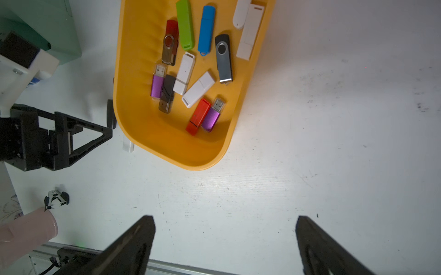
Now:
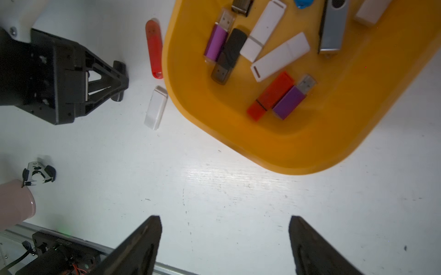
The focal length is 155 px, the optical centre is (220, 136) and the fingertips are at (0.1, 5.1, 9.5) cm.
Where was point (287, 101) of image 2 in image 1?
[209, 118]
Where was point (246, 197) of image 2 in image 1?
[202, 194]
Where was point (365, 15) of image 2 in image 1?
[241, 56]
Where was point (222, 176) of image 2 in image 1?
[182, 180]
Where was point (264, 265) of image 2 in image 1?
[226, 248]
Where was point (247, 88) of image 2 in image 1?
[183, 113]
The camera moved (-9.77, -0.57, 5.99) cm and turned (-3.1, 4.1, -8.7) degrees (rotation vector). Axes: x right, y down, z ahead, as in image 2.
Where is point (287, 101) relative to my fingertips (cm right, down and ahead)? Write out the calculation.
Match in image 1: (209, 118)
Lens distortion: small
With the camera's turn undone = (209, 118) rotated by (3.1, -4.1, 8.7) degrees = (201, 107)
Parallax in x = 201 - 287 = -86 px
Pixels from centre = 201 - 220 = -19 px
Depth = (focal length × move right - pixels from centre × move ahead) / parallax = (155 × (-9.77) - (-19) × 5.99) / (-86) = (-1514.35 - (-113.81)) / (-86) = -1400.54 / (-86) = 16.3 cm
Right of the camera ≈ 7.1 cm
Down from the camera ≈ -3.5 cm
Offset = (right, down, depth) - fingertips = (7.1, -3.5, 16.3) - (0.1, 5.1, 9.5) = (7.0, -8.6, 6.8) cm
Between the fingers? no
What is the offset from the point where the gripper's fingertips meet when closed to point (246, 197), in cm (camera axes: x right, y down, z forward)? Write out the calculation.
Match in image 1: (202, 194)
Lens distortion: small
With the camera's turn undone = (202, 194) rotated by (3.1, -4.1, 8.7) degrees = (183, 181)
Parallax in x = 183 - 246 = -63 px
Pixels from centre = 183 - 220 = -37 px
Depth = (focal length × move right - pixels from centre × move ahead) / parallax = (155 × (-9.77) - (-37) × 5.99) / (-63) = (-1514.35 - (-221.63)) / (-63) = -1292.72 / (-63) = 20.5 cm
Right of the camera ≈ 3.5 cm
Down from the camera ≈ 7.5 cm
Offset = (right, down, depth) - fingertips = (3.5, 7.5, 20.5) - (0.1, 5.1, 9.5) = (3.4, 2.4, 11.0) cm
Between the fingers? no
